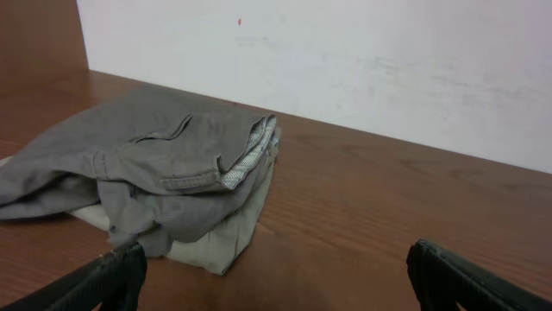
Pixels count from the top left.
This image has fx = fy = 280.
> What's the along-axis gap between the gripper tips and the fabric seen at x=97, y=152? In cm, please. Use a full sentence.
Looking down the gripper's axis, the fingertips are behind the fabric seen at x=97, y=152 by 16.1 centimetres.
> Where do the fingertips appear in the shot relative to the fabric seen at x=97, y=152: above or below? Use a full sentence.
In the shot, the fingertips are below the fabric seen at x=97, y=152.
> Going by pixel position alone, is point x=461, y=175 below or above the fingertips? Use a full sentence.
In the image, point x=461, y=175 is above the fingertips.
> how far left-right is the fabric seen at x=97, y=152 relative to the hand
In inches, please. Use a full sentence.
For the fingers to line up with the fabric seen at x=97, y=152, the hand should shift 6.6 inches left.
